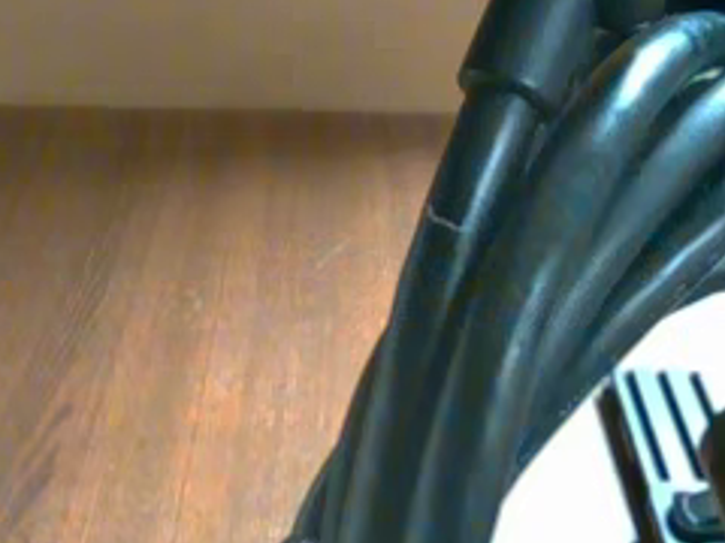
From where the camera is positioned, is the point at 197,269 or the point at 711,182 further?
the point at 197,269

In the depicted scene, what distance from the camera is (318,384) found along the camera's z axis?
1.990 ft

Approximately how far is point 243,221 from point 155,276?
89 millimetres

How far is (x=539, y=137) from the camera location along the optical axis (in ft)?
0.26

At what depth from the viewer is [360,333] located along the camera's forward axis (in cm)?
64.7

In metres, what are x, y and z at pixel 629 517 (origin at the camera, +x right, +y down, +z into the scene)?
(0.146, 0.133, 0.530)

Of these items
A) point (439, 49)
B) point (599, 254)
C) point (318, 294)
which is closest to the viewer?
point (599, 254)

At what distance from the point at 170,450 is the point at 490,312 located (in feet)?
1.67

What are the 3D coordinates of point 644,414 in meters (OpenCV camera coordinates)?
(0.164, 0.083, 0.565)

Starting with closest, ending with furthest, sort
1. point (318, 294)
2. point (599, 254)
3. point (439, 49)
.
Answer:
point (599, 254)
point (318, 294)
point (439, 49)

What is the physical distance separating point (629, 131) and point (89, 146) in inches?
31.48

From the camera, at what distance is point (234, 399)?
1.953ft

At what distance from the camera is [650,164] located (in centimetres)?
7.8

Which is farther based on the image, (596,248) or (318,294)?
(318,294)

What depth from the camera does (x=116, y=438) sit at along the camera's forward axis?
1.858ft

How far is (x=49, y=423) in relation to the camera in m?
0.58

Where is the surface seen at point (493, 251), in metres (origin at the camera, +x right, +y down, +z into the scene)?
(0.010, -0.002, 0.076)

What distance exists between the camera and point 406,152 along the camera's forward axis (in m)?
0.84

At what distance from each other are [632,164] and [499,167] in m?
0.01

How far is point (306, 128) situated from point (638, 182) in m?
0.80

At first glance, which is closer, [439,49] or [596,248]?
[596,248]

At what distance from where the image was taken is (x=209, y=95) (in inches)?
35.07

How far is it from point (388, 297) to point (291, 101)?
29.0 cm
